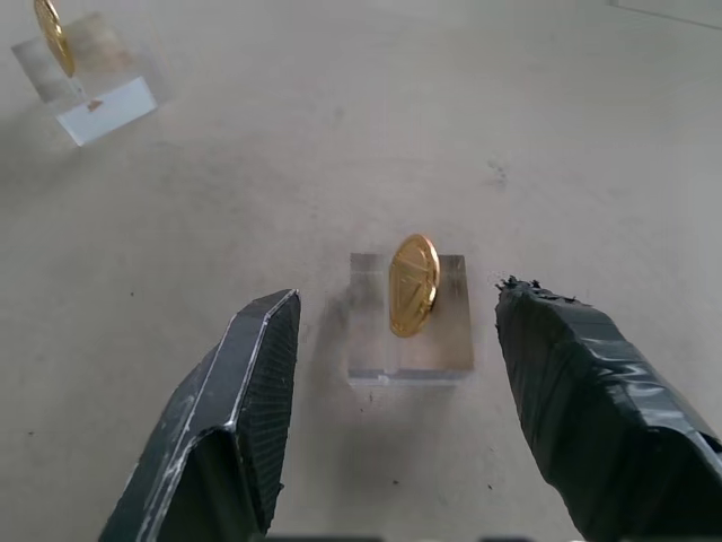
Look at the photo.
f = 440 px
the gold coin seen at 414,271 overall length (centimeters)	2.7
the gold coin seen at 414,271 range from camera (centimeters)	12.0
